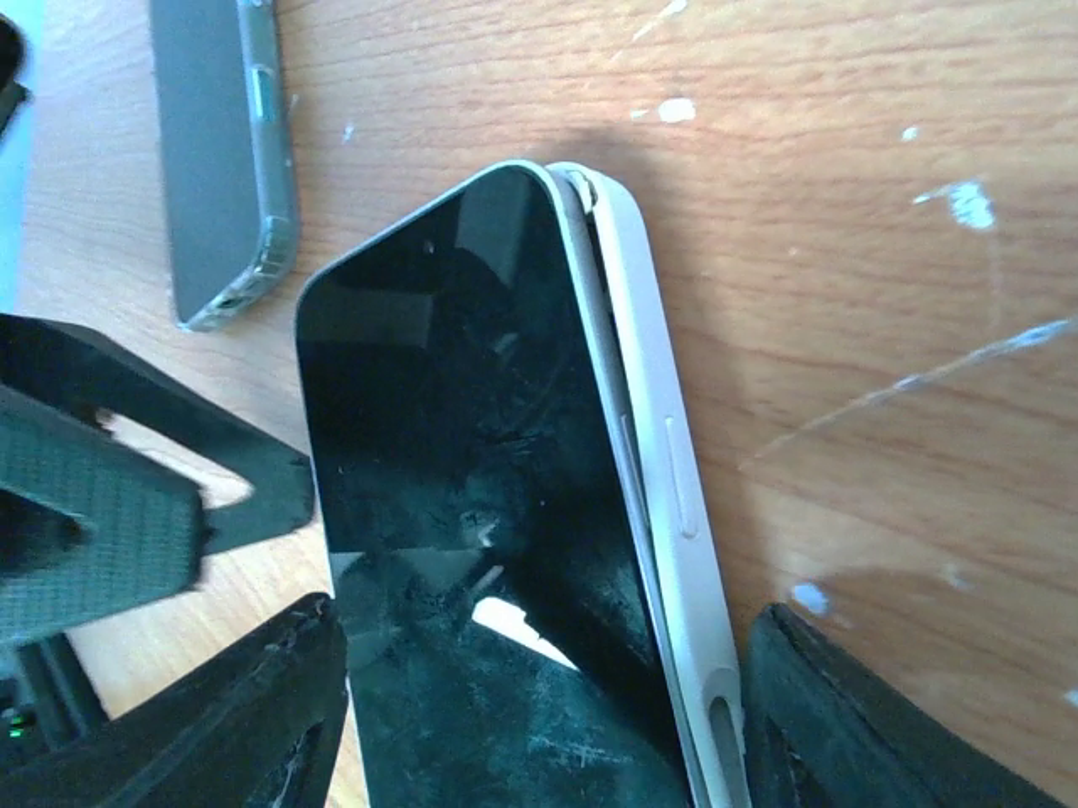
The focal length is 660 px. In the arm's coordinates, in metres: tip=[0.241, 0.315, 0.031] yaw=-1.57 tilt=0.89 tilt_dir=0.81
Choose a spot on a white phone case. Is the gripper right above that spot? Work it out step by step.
White phone case: pixel (666, 457)
Spot straight below the gripper: (567, 619)
Error right in the image ≈ 0.014 m
Error up in the image ≈ 0.024 m
Image right, in the arm's axes = (cos(yaw), sin(yaw)) = (cos(-1.57), sin(-1.57)) = (0.001, -1.000)
Image up, in the arm's axes = (-sin(yaw), cos(yaw)) = (1.000, 0.001)
Move = error right * image right + error up * image up = 0.014 * (0.001, -1.000) + 0.024 * (1.000, 0.001) = (0.024, -0.014) m
Goal = tip + move = (0.241, 0.315) + (0.024, -0.014) = (0.265, 0.301) m
Distance to move = sqrt(0.024^2 + (-0.014)^2) = 0.028 m
Lined up (within 0.02 m)? 0.028 >= 0.02, so no
